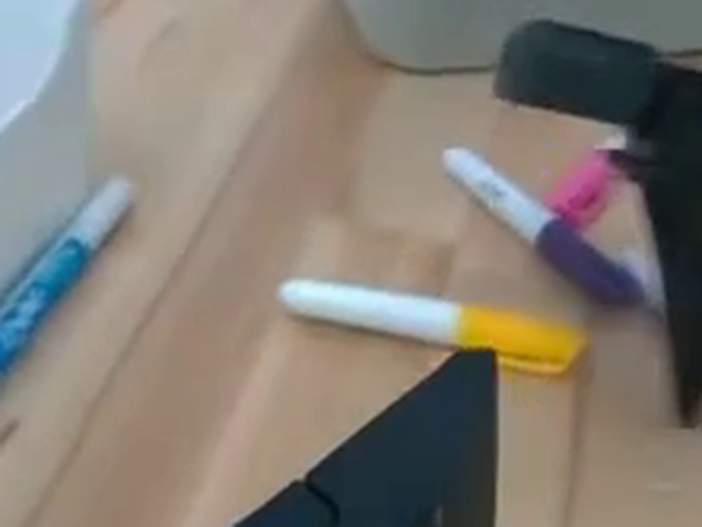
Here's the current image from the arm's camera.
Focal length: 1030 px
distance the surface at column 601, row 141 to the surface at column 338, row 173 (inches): 4
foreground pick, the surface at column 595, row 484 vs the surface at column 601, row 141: surface at column 595, row 484
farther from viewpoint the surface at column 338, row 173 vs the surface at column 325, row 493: surface at column 338, row 173
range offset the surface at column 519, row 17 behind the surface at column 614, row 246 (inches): 2
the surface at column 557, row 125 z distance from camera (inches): 15
